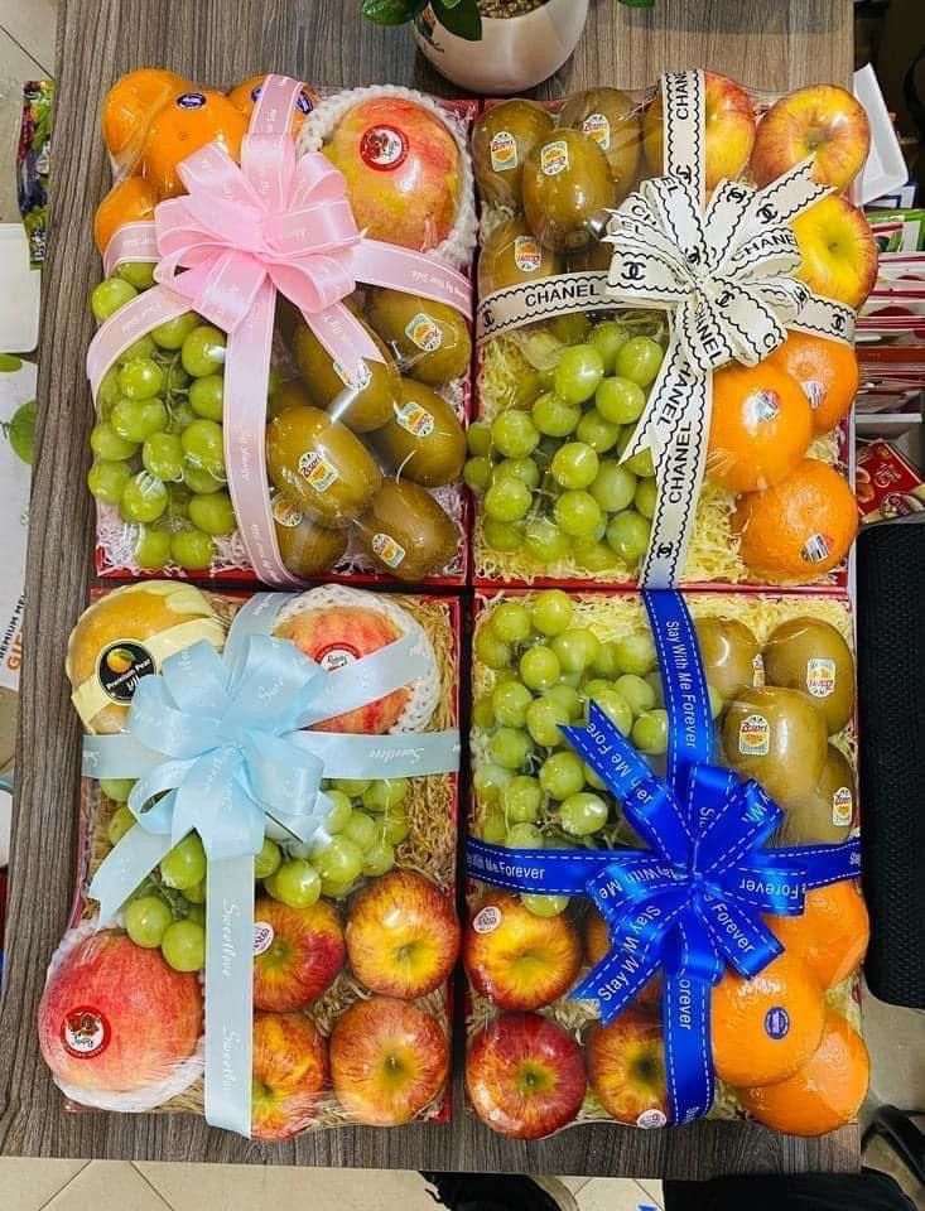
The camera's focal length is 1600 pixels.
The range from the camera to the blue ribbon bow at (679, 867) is 91.8 cm.
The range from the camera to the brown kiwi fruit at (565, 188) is 96.2 cm.
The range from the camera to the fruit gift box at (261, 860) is 92.3 cm.
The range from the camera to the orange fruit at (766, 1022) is 90.8 cm.
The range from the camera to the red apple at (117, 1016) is 92.2 cm.
